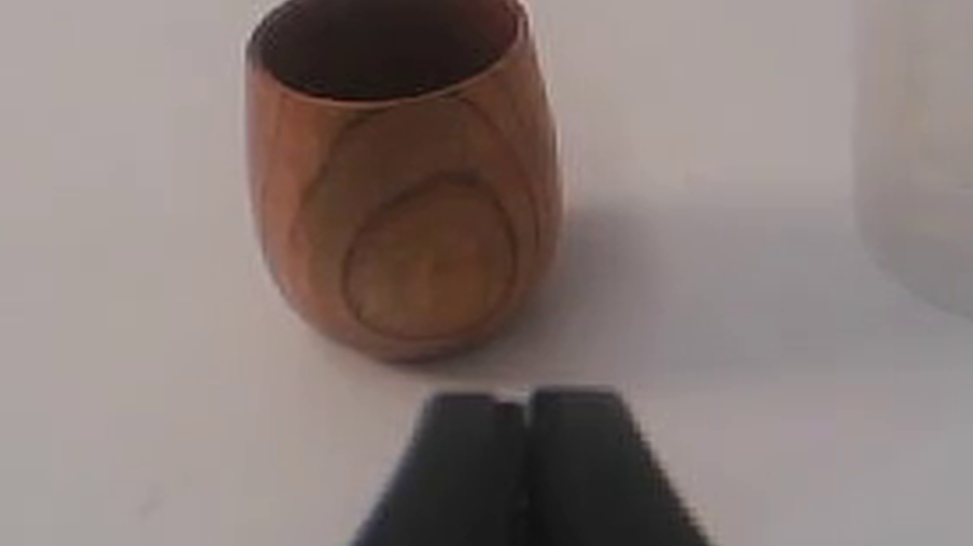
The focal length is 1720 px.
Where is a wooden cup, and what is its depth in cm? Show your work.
Pixel: (397, 103)
Endpoints: (254, 183), (553, 146)
Size in pixels = √((553 − 254)² + (183 − 146)²) = 301 px
Physical size ≈ 6.8 cm
Distance from the camera = focal length × physical size ÷ size in pixels = 1720 × 6.8 ÷ 301 = 38.9 cm
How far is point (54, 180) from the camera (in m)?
0.488
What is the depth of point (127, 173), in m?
0.489
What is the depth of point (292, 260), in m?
0.394
